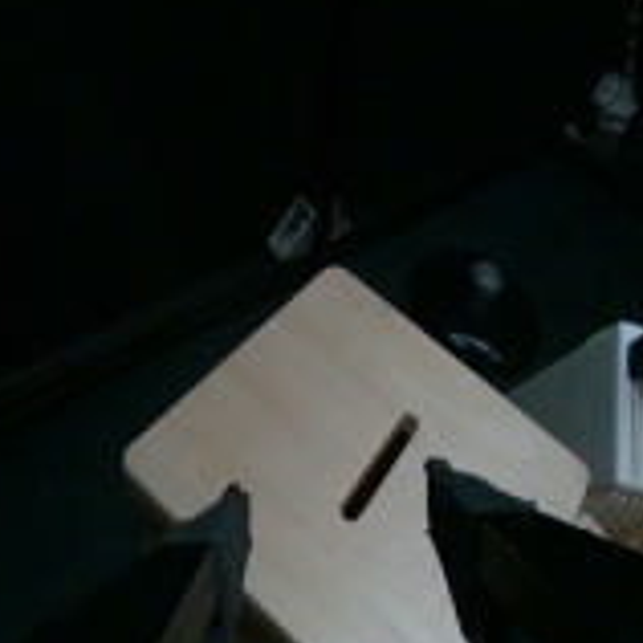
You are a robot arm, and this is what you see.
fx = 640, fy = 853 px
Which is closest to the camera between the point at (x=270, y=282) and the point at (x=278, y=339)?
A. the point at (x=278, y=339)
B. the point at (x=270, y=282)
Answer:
A
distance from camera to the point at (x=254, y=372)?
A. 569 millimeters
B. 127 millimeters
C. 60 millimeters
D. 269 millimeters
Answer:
D
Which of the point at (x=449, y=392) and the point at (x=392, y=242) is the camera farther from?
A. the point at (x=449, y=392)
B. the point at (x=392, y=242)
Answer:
B
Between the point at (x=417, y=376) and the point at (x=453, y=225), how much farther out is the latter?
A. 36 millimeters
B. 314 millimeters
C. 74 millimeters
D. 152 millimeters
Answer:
B
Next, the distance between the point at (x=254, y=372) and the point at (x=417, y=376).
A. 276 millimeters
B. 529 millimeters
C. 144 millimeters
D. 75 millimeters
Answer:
D
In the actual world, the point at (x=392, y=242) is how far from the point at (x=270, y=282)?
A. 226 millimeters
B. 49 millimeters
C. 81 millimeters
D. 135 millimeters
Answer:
D
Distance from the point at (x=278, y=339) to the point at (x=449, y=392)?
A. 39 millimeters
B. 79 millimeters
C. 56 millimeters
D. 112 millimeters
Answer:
B
